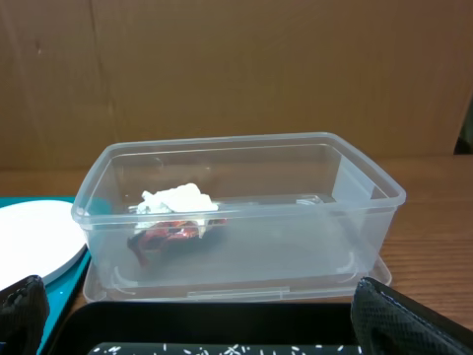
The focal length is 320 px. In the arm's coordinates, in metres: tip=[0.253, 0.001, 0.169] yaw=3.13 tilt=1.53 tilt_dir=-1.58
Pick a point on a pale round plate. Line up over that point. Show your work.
Pale round plate: at (20, 242)
Spot straight below the gripper: below the image
Error right in the image ~ -0.239 m
Error up in the image ~ 0.257 m
Image right, in the arm's axes = (cos(yaw), sin(yaw)) = (cos(3.13), sin(3.13)) = (-1.000, 0.012)
Image up, in the arm's axes = (-sin(yaw), cos(yaw)) = (-0.012, -1.000)
Move = error right * image right + error up * image up = -0.239 * (-1.000, 0.012) + 0.257 * (-0.012, -1.000) = (0.236, -0.260) m
Goal = tip + move = (0.253, 0.001) + (0.236, -0.260) = (0.489, -0.259) m
Length of the move = sqrt(0.236**2 + (-0.260)**2) = 0.351 m
Already lined up (within 0.02 m)? 0.351 >= 0.02, so no
